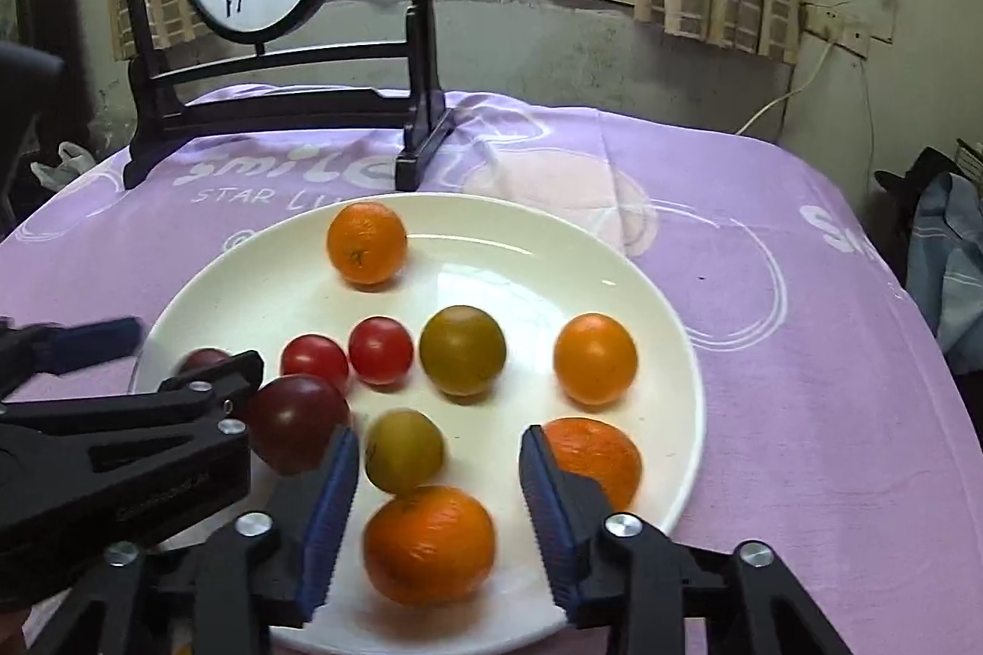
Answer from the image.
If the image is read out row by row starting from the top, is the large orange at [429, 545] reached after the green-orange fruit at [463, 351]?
yes
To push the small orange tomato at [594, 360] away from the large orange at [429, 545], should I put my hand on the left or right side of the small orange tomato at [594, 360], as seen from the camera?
left
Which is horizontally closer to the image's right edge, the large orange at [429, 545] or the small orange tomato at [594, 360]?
the small orange tomato
